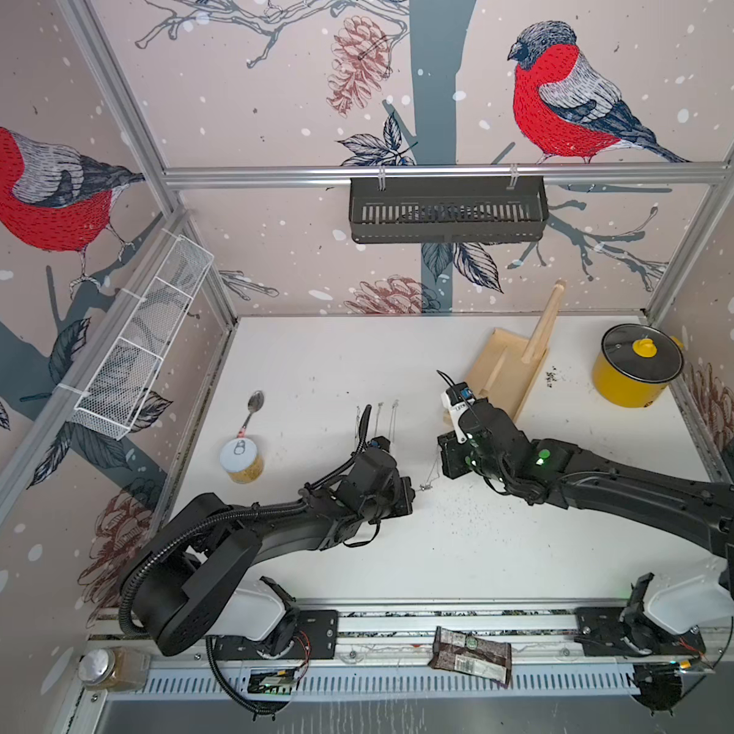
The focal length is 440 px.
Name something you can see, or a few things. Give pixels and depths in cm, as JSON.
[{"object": "glass jar with metal lid", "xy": [107, 668], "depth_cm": 63.0}, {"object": "black round fixture under rail", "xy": [662, 690], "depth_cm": 70.8}, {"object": "metal spoon", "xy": [255, 400], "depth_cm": 103.7}, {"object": "black hanging wire basket", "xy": [416, 209], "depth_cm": 107.6}, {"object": "yellow pot with black lid", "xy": [636, 363], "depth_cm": 96.9}, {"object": "small electronics board", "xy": [281, 682], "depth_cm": 71.2}]
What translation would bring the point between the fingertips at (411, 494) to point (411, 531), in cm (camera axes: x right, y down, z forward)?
0.0, 6.3, -3.1
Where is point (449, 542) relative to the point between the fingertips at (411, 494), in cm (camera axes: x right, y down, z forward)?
7.2, 7.7, -4.5
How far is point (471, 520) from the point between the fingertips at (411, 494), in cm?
12.7
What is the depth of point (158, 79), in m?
0.817
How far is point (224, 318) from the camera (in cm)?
124.1
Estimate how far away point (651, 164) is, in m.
0.938
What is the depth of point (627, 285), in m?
1.203
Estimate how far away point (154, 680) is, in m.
0.712
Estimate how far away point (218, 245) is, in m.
1.094
